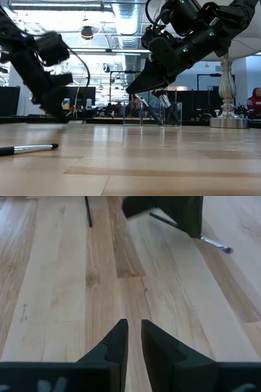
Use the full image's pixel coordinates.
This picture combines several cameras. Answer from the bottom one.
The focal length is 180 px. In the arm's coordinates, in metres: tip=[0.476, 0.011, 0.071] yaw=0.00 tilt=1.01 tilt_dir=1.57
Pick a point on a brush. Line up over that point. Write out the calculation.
Brush: at (214, 244)
Going straight down, the gripper lands at: (128, 364)
Offset right in the image ~ 0.145 m
Offset up in the image ~ 0.182 m
Image right, in the arm's axes = (cos(yaw), sin(yaw)) = (cos(0.00), sin(0.00)) = (1.000, 0.000)
Image up, in the arm's axes = (-sin(yaw), cos(yaw)) = (0.000, 1.000)
Move = offset right * image right + offset up * image up = 0.145 * (1.000, 0.000) + 0.182 * (0.000, 1.000) = (0.145, 0.182) m
New position = tip + move = (0.476, 0.011) + (0.145, 0.182) = (0.621, 0.193) m
Length of the move = sqrt(0.145**2 + 0.182**2) = 0.233 m
Lined up before moving (within 0.02 m)? 0.233 >= 0.02, so no
